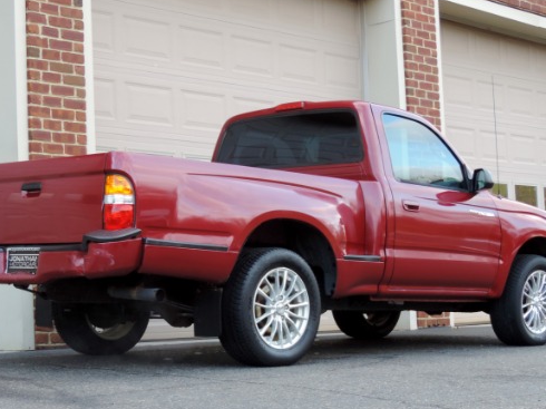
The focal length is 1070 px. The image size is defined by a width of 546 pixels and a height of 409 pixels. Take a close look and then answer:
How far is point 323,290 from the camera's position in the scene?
23.5 ft

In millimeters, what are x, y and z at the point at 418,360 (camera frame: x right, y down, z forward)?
(985, 1057, 7216)

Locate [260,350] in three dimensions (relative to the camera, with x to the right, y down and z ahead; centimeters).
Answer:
(-8, 88, 639)

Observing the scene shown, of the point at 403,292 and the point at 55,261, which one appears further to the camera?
the point at 403,292

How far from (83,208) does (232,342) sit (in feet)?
3.99

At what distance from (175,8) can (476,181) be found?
369 centimetres

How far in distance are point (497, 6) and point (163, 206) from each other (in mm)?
8577

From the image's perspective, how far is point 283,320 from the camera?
6590 mm

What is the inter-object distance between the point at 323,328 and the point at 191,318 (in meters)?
4.43

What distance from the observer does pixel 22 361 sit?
23.4 ft

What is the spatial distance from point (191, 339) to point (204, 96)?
2.39m

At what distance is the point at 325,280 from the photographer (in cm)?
710

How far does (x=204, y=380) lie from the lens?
592cm

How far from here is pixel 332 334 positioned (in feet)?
34.1

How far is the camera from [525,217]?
28.1ft

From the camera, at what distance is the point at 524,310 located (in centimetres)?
847

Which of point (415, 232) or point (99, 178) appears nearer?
point (99, 178)

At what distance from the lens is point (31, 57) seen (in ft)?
28.1

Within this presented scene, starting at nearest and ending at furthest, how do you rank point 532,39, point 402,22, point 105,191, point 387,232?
1. point 105,191
2. point 387,232
3. point 402,22
4. point 532,39

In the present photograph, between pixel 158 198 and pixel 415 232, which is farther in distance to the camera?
pixel 415 232

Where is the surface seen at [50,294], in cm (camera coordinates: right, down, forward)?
(-140, 57, 667)

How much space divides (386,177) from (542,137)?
7677mm

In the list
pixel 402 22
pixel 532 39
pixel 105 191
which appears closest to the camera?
pixel 105 191
